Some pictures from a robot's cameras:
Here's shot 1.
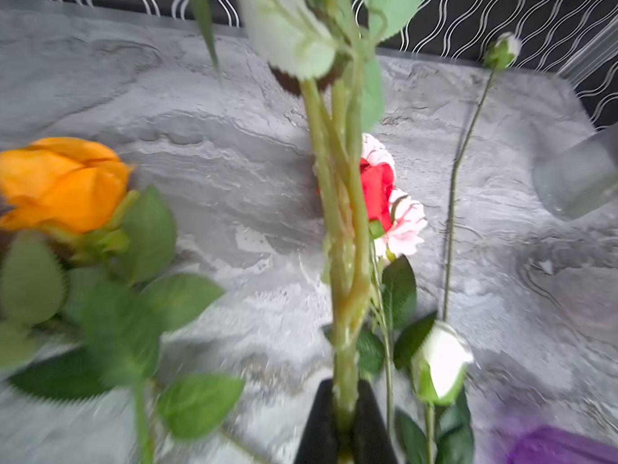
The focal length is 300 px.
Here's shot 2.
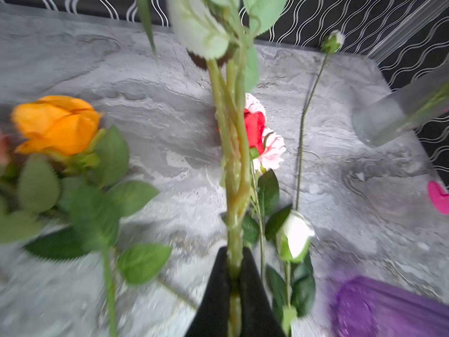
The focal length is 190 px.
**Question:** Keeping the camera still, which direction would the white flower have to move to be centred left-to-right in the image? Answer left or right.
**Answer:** left

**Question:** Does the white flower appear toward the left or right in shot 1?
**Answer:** right

